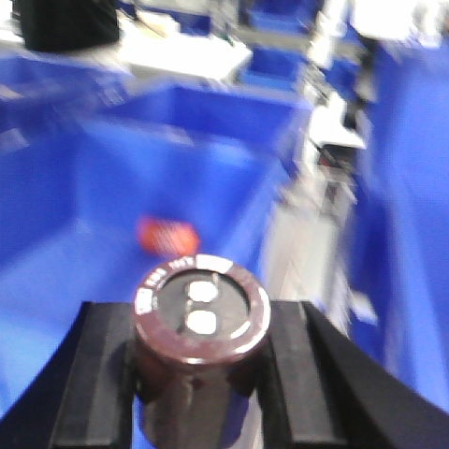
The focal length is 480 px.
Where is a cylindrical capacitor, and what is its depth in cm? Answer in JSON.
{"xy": [202, 309], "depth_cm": 10.1}
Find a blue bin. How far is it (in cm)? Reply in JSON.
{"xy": [18, 234], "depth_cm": 60.1}
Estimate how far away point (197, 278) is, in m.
0.108
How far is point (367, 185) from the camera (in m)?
0.599
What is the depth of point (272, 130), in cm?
96.0
